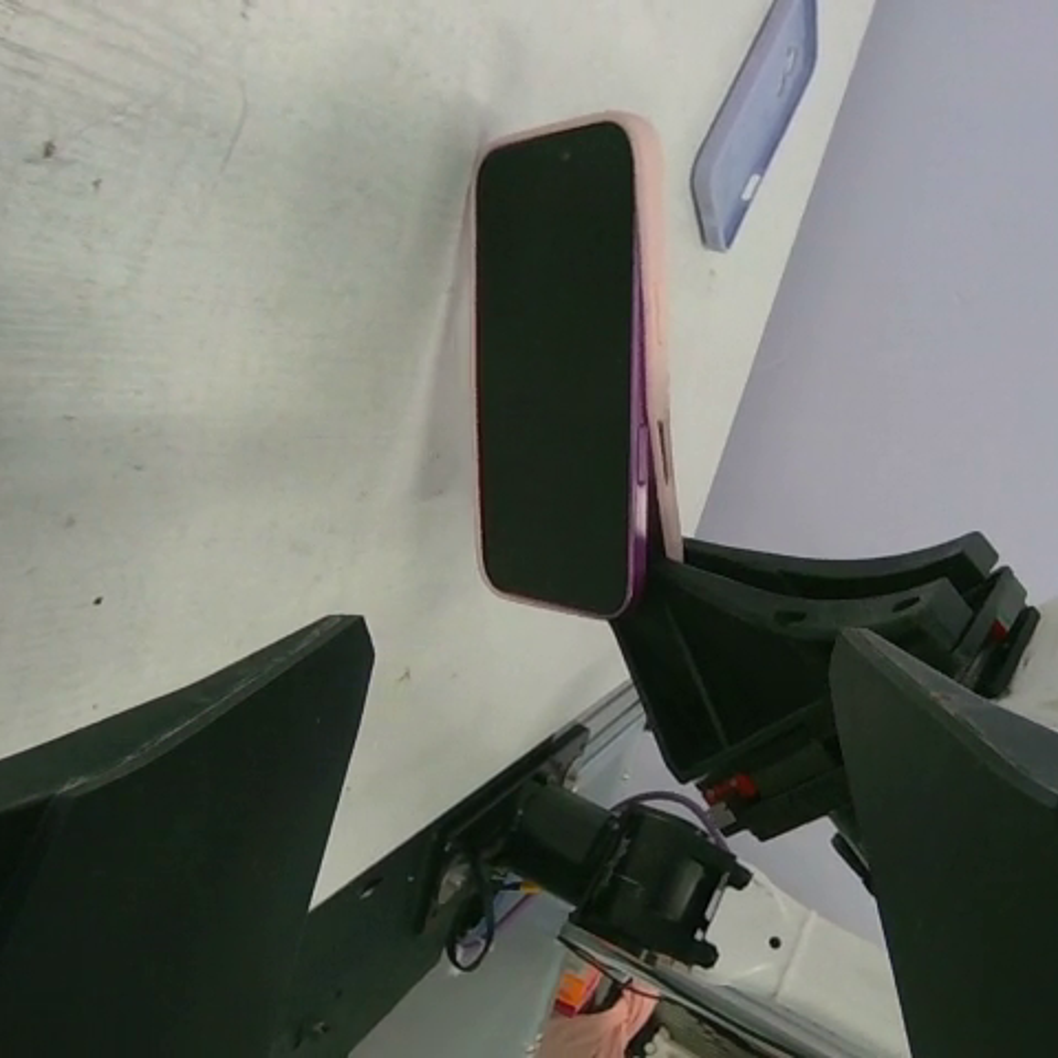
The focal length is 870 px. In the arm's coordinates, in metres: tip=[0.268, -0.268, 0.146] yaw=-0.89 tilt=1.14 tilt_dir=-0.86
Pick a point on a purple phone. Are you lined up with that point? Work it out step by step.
Purple phone: at (558, 355)
Spot straight below the gripper: (64, 425)
Gap right in the picture ≈ 0.115 m
Gap up in the picture ≈ -0.041 m (as if seen from straight overhead; perspective puts the point's pixel above the landing spot)
Picture right, in the arm's axes = (cos(yaw), sin(yaw)) = (cos(-0.89), sin(-0.89)) = (0.629, -0.777)
Picture up, in the arm's axes = (-sin(yaw), cos(yaw)) = (0.777, 0.629)
Move = gap right × picture right + gap up × picture up = 0.115 × (0.629, -0.777) + (-0.041) × (0.777, 0.629) = (0.040, -0.115) m
New position = tip + move = (0.268, -0.268) + (0.040, -0.115) = (0.308, -0.383) m
Length of the move = √(0.040² + (-0.115)²) = 0.122 m
Lined up (within 0.02 m)? 0.122 ≥ 0.02, so no
